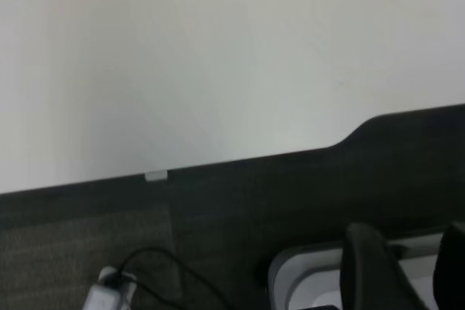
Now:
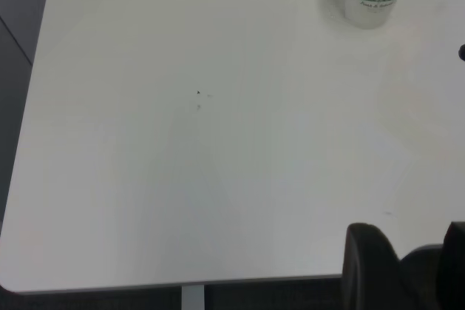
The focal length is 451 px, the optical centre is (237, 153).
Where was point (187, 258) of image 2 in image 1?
[137, 150]
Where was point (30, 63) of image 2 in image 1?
out of view
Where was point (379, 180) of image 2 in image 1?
[334, 48]
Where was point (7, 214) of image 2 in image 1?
out of view
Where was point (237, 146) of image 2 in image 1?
[177, 18]
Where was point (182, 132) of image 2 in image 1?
[110, 3]
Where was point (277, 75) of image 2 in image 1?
out of view
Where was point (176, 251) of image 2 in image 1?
[124, 144]
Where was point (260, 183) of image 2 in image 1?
[207, 62]
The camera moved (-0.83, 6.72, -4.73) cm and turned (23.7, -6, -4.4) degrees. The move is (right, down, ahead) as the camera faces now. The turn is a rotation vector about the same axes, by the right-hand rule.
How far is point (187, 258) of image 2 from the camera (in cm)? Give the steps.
Match in image 1: (137, 150)
Lens distortion: small
With the camera's turn undone = (137, 150) rotated by (-23.7, 6, 4.4) degrees = (173, 339)
Parallax in y = 339 - 258 = 81 px
Pixels from centre = 339 - 153 = 186 px
Depth = (focal length × move down - pixels from centre × move ahead) / parallax = (451 × 6.72 - 186 × (-4.73)) / 81 = (3030.72 - (-879.78)) / 81 = 3910.5 / 81 = 48.3 cm
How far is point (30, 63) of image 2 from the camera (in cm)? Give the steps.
Match in image 1: out of view, so can't triangulate
Depth by eye ≈ 94.6 cm
